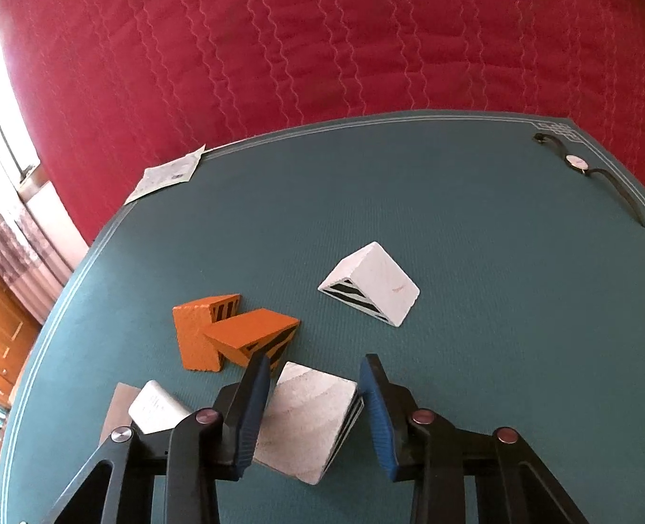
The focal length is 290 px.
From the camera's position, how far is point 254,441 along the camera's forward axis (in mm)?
78

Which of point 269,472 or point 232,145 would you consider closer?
point 269,472

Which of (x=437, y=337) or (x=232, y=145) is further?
(x=232, y=145)

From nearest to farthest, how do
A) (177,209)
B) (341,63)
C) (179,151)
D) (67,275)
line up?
(177,209) < (341,63) < (179,151) < (67,275)

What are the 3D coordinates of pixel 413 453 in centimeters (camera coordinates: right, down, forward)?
(2.5, 5.1, 6.4)

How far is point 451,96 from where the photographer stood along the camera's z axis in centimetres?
36.2

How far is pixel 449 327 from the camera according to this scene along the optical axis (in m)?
0.147

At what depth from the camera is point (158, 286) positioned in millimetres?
228

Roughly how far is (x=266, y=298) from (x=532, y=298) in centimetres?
17.1

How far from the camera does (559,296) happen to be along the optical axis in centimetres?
13.9

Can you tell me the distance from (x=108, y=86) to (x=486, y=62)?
0.648 metres

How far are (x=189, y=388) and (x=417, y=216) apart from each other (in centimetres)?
19.8

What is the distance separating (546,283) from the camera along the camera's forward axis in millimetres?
148

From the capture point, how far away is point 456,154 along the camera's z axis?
0.887 ft

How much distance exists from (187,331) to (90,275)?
0.796 feet

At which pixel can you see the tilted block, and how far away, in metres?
(307, 427), 0.090 metres

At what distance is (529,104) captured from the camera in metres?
0.330

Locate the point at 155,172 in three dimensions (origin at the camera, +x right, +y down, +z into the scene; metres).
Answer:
(-0.285, -0.160, 0.431)
